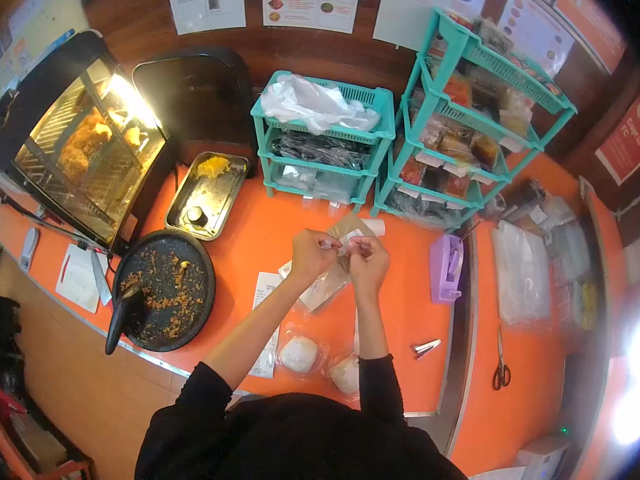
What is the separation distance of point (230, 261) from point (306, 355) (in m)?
0.327

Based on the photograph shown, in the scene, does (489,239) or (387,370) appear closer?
(387,370)

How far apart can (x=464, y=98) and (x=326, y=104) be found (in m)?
0.304

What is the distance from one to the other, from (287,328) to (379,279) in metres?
0.292

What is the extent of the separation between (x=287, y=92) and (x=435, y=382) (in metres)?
0.845

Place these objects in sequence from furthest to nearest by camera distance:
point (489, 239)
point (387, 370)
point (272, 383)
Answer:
point (489, 239), point (272, 383), point (387, 370)

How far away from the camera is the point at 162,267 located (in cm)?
60.3

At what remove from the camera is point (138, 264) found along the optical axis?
596mm

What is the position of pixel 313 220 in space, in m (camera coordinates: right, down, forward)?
(-0.018, -0.055, 0.712)

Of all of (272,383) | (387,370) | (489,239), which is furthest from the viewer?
(489,239)

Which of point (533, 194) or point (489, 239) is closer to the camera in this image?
point (533, 194)

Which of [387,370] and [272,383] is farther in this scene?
[272,383]

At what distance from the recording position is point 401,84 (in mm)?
560

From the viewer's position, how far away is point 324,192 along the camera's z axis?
0.706 metres

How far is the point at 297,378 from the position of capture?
1.765 feet

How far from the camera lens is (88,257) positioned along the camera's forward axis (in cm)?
59.1

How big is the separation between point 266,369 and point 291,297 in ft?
1.042

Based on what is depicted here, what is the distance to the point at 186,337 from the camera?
0.531m

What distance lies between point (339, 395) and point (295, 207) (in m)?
0.531

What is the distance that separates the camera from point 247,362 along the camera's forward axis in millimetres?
314

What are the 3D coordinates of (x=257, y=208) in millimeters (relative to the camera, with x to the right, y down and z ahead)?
(-189, -96, 726)

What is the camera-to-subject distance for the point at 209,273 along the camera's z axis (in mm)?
589

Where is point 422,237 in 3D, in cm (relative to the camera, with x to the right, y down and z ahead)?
(34.8, -1.2, 79.0)
